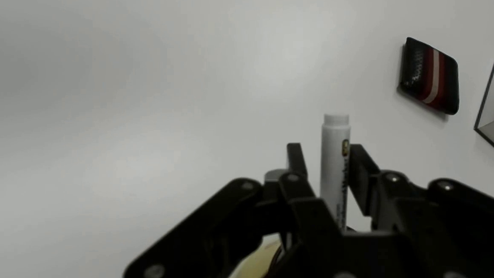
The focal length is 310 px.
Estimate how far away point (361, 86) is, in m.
0.414
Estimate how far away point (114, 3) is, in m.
0.323
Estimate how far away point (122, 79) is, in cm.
29.2
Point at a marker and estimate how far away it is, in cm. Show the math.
Location: (336, 127)
Opposite edges: (320, 172), (348, 172)
Size in the image = 348 - 320 = 28 px
Physical size ≈ 1.5 cm
Distance = focal length · physical size / size in the image = 310 · 1.5 / 28 = 16.6 cm
